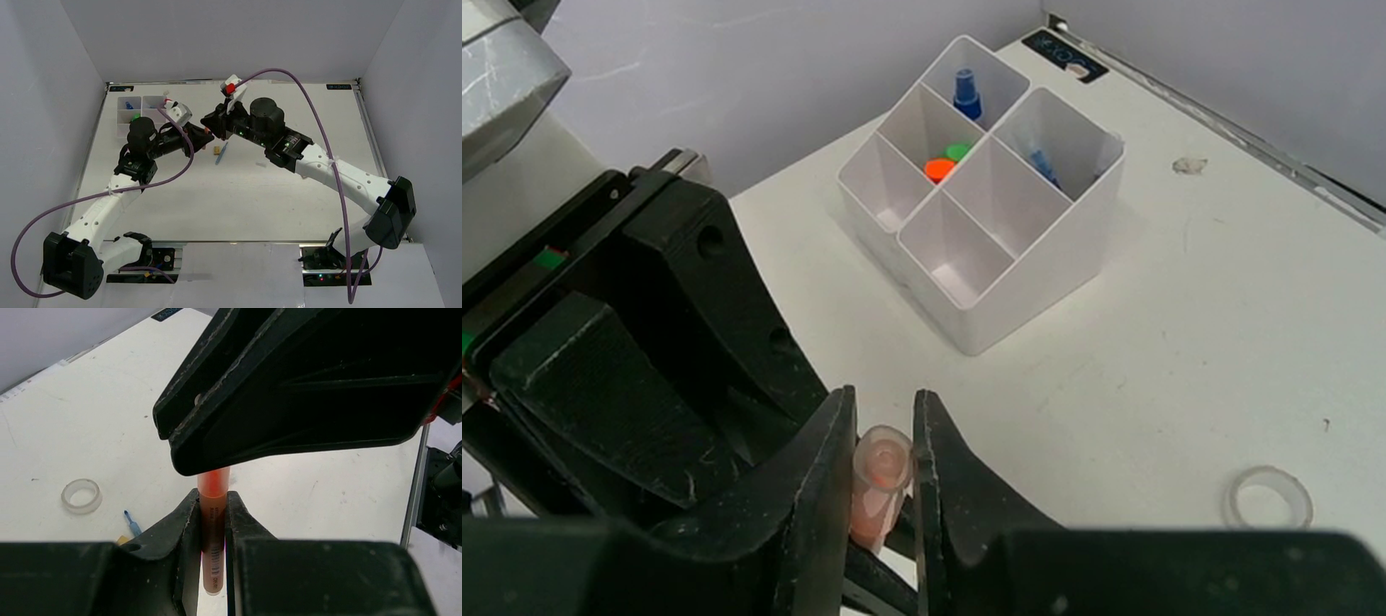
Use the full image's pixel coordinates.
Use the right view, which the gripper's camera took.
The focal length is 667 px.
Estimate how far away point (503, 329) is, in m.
0.115
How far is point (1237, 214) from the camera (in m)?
0.556
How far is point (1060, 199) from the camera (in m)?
0.462
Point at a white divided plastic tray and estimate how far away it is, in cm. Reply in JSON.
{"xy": [1049, 257], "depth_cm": 48.6}
